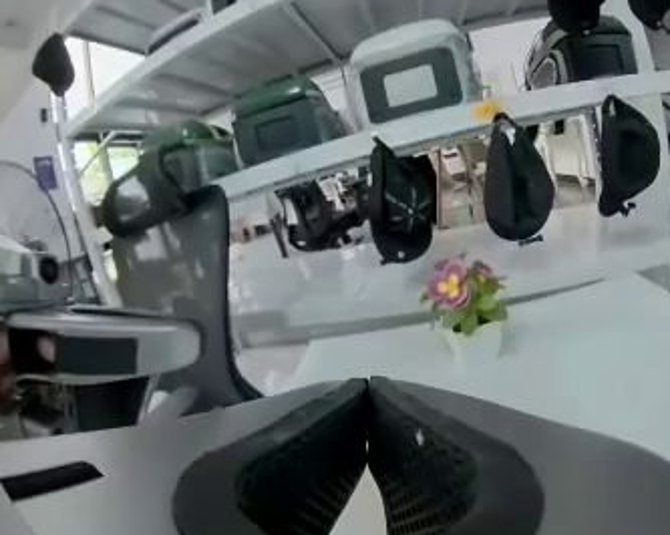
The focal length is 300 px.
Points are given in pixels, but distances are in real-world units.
Q: For the log: distance between the spot at pixel (228, 43) and the spot at pixel (256, 11)?
A: That's roughly 23.6 cm.
Q: From where this photo was taken, how far away is the spot at pixel (638, 352)?
A: Estimated at 27.5 cm.
Q: Could you estimate how far the spot at pixel (564, 238) is from the camera?
A: That's 77.1 cm.
Q: Depth of the spot at pixel (256, 11) from the viewer?
A: Around 58.4 cm.
Q: Can you tell how far the spot at pixel (228, 43) is from the camera?
A: About 76.8 cm.
